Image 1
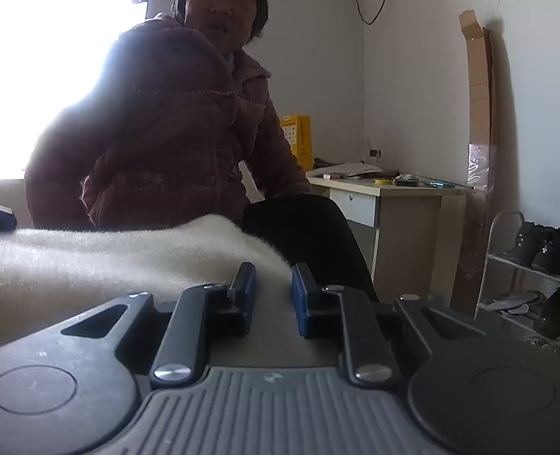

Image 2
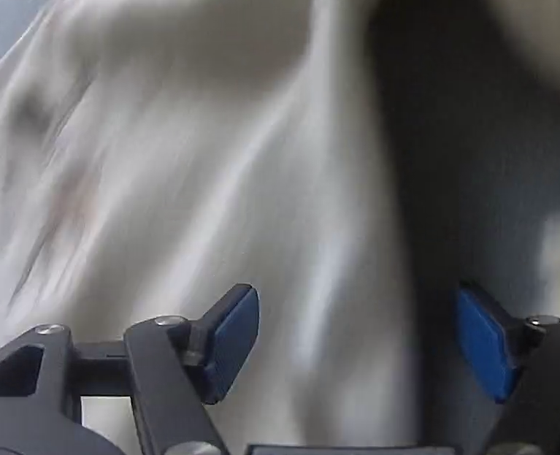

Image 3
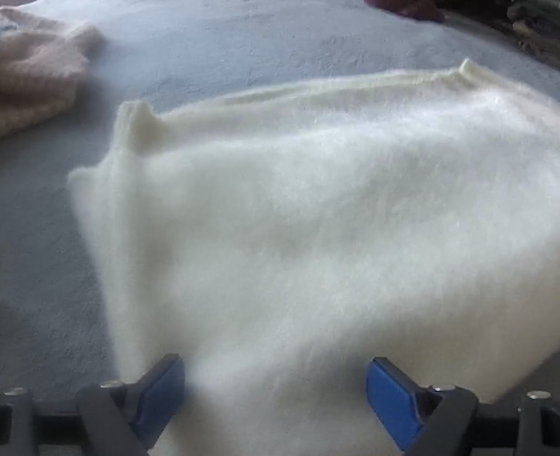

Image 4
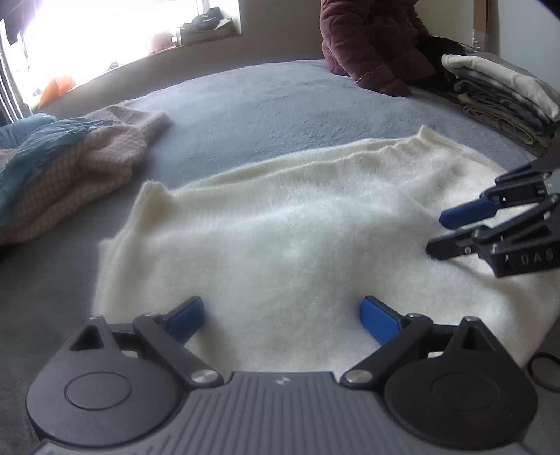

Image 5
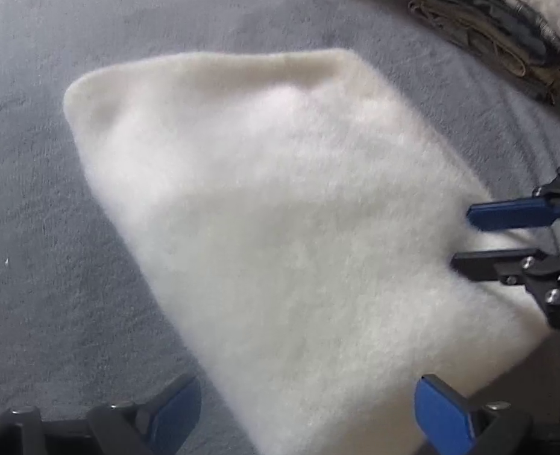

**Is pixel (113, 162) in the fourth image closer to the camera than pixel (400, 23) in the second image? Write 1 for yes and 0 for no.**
0

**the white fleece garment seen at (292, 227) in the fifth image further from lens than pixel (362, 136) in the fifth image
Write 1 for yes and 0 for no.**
0

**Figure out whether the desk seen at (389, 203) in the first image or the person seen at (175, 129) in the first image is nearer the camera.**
The person.

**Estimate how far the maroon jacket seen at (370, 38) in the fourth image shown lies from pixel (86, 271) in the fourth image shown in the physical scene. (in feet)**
2.7 ft.

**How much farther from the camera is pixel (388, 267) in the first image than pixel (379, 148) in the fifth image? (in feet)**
3.8 ft.

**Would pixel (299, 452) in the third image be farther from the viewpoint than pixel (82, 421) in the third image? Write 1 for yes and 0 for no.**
1

